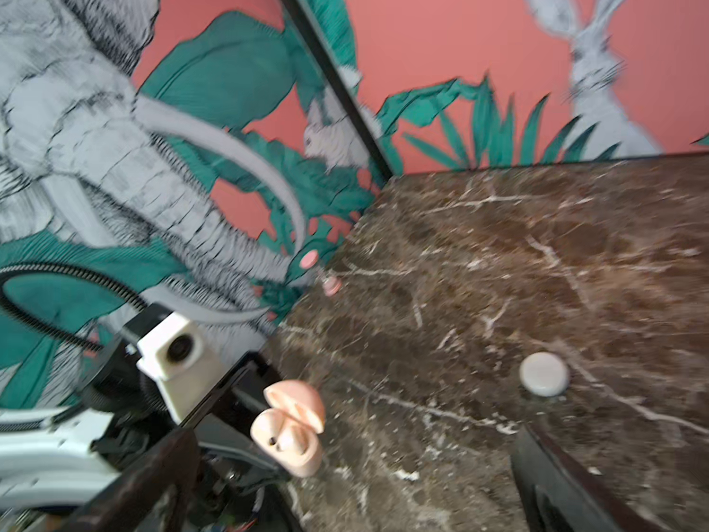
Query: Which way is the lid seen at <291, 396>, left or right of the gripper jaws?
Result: Left.
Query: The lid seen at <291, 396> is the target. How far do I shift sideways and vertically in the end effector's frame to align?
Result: Left: 3.7 centimetres / down: 7.2 centimetres.
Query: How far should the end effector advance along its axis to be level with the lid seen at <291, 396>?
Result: Approx. 8.2 centimetres.
